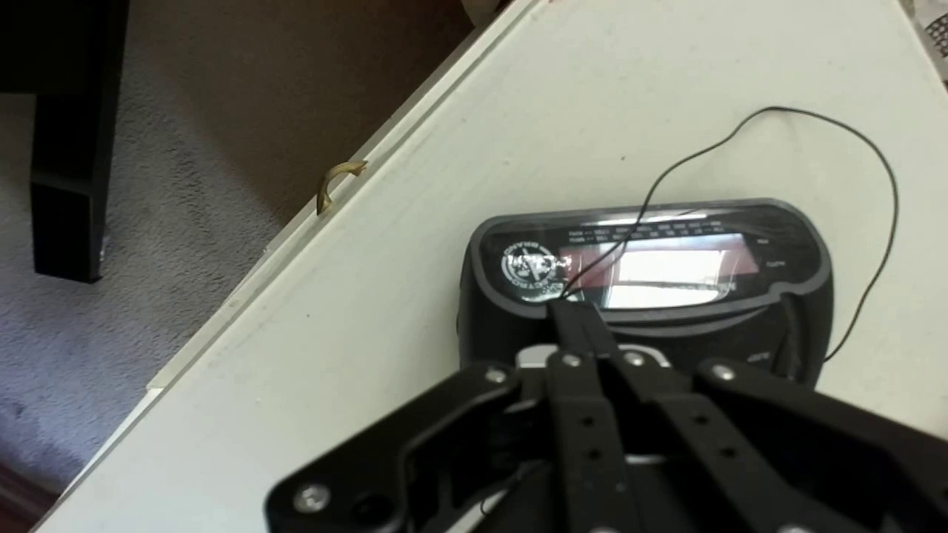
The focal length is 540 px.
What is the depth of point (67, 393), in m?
0.896
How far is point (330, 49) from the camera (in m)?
0.783
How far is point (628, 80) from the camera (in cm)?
20.0
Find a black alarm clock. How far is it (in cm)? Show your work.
Position in the image: (712, 286)
Opposite edges: (462, 272), (832, 294)
Span in the image = sqrt((832 - 462)**2 + (294 - 272)**2) = 371 px
Actual span ~ 13.3 cm
Distance from the camera = focal length * actual span / span in the image = 540 * 13.3 / 371 = 19.4 cm
